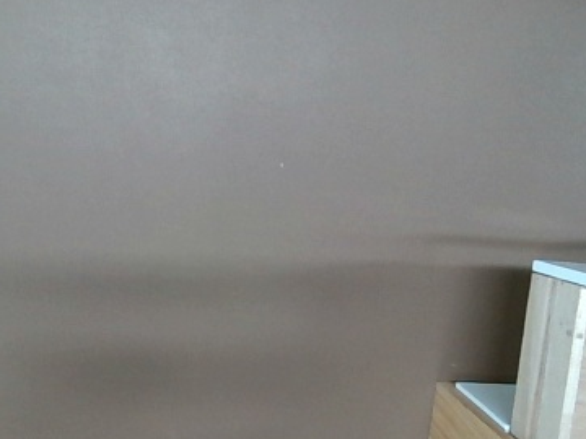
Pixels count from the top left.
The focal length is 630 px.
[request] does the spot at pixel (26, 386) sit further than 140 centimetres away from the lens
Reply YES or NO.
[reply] NO
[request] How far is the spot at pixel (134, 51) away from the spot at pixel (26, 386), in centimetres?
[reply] 32.7 centimetres
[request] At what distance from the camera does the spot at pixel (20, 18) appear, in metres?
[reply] 0.528 metres
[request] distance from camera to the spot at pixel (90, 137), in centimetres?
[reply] 55.1 centimetres
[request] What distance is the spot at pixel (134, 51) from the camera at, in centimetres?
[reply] 55.1 centimetres
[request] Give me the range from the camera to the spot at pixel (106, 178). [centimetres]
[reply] 55.8 centimetres
